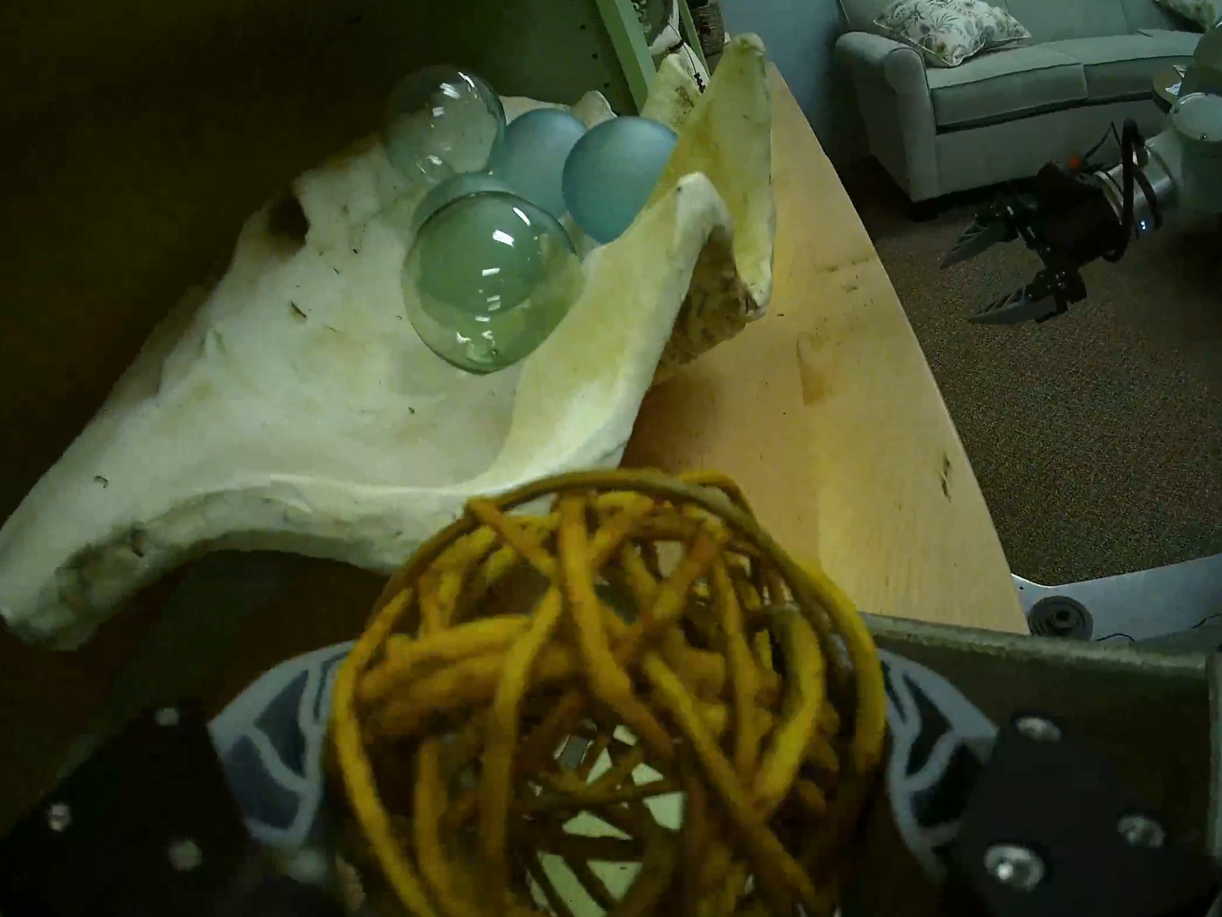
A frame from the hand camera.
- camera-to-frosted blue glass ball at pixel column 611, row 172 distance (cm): 34.8
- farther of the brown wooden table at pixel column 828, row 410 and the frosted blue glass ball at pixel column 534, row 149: frosted blue glass ball
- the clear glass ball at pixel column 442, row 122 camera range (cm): 39.9
